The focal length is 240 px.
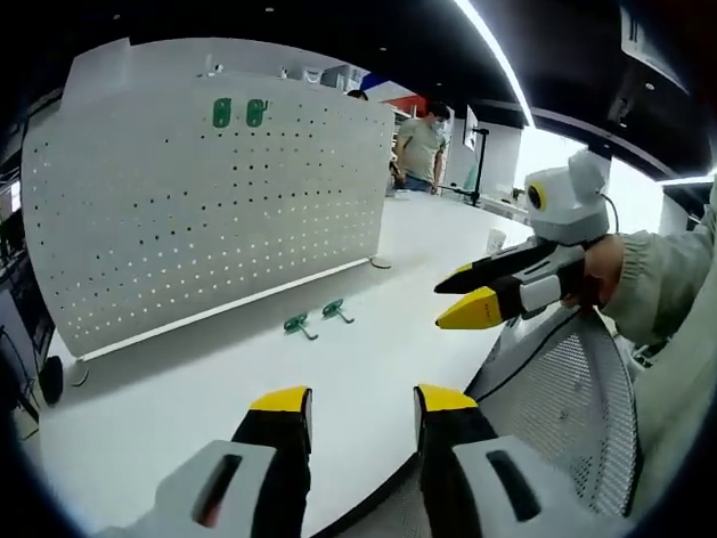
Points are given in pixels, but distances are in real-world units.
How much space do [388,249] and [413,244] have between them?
110mm

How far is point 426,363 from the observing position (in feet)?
1.03

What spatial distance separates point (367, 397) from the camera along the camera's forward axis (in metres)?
0.26

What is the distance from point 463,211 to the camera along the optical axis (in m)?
1.49

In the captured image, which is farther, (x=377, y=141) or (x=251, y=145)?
(x=377, y=141)

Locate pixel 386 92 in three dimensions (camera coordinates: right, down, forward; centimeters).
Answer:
(49.5, -313.1, 343.6)

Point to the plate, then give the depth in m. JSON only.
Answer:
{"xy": [209, 190], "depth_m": 0.278}

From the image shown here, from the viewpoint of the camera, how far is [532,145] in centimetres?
390.8

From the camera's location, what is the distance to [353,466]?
0.574 ft

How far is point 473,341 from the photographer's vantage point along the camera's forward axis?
14.10 inches

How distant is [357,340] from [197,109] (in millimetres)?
400

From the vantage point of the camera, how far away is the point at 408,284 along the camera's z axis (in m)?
0.51

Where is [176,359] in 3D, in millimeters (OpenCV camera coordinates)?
(-256, 125, 249)

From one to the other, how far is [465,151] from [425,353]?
5.79 metres

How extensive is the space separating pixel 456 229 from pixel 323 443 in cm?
100.5

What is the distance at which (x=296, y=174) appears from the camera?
0.37 meters

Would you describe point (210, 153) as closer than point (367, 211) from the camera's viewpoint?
Yes

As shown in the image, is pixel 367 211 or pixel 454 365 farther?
pixel 367 211
